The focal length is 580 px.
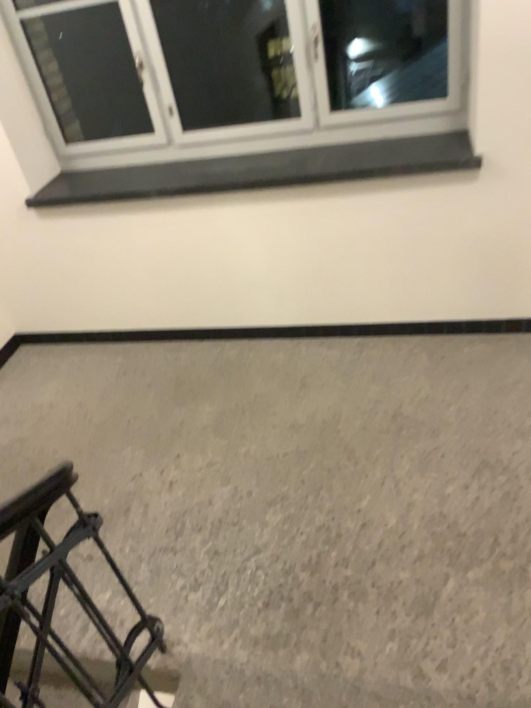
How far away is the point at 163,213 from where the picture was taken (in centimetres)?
313

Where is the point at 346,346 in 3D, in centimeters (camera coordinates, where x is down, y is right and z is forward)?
(0, 47, 335)

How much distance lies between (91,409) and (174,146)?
1.55 metres

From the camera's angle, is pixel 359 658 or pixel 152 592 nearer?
pixel 359 658

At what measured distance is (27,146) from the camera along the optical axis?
10.4 feet

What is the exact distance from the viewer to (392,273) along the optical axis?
10.1 ft

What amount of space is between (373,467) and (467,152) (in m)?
1.54

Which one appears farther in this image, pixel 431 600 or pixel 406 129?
pixel 406 129

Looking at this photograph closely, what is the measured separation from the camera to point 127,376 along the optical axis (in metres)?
3.50

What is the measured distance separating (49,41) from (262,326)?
205cm

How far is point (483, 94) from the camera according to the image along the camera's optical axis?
2525mm

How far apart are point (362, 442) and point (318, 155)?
1485mm

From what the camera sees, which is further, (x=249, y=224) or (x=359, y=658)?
(x=249, y=224)

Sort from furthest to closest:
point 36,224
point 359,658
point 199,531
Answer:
point 36,224 → point 199,531 → point 359,658

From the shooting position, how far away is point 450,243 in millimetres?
2910

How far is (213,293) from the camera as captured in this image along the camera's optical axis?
11.1ft

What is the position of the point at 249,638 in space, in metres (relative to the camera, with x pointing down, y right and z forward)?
(1.04, -0.05, 2.07)

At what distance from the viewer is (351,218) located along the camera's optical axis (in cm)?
295

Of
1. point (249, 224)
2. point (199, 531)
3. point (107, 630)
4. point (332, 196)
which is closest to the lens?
point (107, 630)

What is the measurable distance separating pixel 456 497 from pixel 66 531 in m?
1.59

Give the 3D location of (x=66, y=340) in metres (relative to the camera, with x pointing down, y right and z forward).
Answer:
(-0.04, -1.31, 3.87)

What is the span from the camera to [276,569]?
2.28 meters

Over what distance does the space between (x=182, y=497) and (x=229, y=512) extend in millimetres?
248
